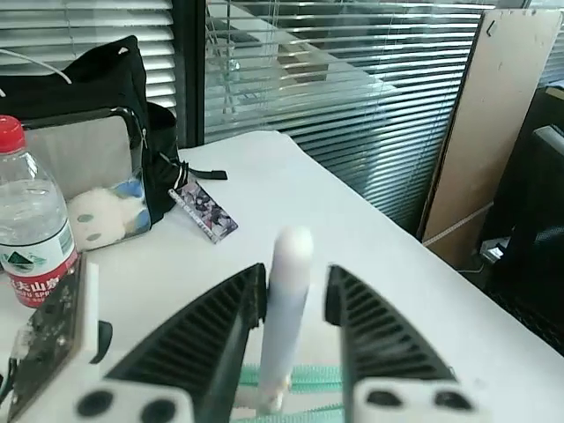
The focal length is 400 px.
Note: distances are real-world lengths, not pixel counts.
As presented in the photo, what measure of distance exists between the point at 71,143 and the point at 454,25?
2.959 ft

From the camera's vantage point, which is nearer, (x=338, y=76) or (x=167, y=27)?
(x=167, y=27)

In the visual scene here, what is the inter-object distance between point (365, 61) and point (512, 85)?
470mm

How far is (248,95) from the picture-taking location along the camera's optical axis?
2.524 ft

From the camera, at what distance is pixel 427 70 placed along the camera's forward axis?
99.9 cm

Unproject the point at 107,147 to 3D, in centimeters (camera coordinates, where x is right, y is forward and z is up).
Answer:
(-20.6, 44.7, 7.2)

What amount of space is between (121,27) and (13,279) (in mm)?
392

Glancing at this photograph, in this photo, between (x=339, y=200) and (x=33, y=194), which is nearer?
(x=33, y=194)

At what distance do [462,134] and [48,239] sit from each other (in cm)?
97.5

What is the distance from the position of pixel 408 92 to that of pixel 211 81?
0.537m

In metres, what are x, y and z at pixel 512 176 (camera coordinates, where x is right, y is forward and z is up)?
(0.726, 1.307, 0.115)

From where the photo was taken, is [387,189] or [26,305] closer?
[26,305]

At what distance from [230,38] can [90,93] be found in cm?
33.4

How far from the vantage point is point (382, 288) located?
51.4cm

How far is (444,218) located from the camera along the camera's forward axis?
119.1 cm

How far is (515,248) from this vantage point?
64.6 centimetres

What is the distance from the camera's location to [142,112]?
471mm

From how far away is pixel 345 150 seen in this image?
39.73 inches

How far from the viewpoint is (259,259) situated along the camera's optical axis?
1.736 ft

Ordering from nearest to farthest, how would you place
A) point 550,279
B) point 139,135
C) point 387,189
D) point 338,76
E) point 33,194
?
point 33,194, point 139,135, point 550,279, point 338,76, point 387,189

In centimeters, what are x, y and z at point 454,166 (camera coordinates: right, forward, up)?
(44.4, 108.2, 12.4)

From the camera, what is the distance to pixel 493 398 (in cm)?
41.2

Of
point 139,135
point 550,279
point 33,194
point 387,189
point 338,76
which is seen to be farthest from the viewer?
point 387,189
